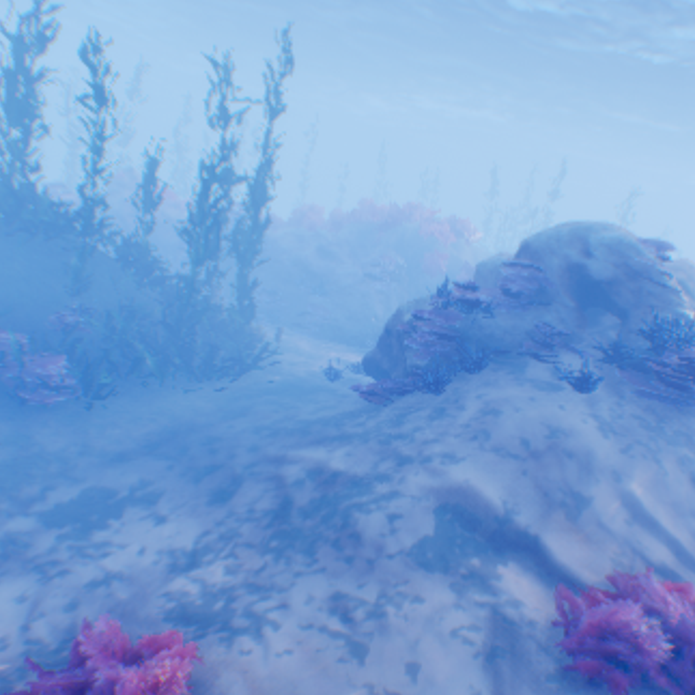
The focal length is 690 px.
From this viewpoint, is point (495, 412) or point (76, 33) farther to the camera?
point (76, 33)

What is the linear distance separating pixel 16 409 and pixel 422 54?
32855 mm

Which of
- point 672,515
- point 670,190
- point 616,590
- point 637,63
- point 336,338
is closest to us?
point 616,590

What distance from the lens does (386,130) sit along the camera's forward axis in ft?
265

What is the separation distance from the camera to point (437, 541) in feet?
25.5

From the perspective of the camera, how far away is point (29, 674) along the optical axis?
695 centimetres

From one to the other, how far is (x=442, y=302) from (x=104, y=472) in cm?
599

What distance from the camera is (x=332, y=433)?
1061 centimetres

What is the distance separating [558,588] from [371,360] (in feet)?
25.6

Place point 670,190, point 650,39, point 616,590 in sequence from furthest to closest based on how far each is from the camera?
1. point 670,190
2. point 650,39
3. point 616,590

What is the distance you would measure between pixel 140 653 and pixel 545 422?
226 inches

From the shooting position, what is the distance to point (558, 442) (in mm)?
8960

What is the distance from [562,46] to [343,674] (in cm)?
3086

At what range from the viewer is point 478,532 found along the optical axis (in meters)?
7.93

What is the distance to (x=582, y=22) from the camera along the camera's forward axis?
2679cm

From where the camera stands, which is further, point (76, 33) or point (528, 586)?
point (76, 33)

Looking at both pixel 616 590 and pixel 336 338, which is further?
pixel 336 338

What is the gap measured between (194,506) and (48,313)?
270 inches

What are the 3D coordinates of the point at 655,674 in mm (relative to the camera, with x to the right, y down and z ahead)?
(2747, 2921, 5731)

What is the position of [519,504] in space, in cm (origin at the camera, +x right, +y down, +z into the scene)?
(215, 196, 821)

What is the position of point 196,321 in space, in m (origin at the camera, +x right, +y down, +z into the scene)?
(-3.17, -0.49, 15.40)

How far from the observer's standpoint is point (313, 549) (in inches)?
317

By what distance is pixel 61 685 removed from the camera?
6.09 metres
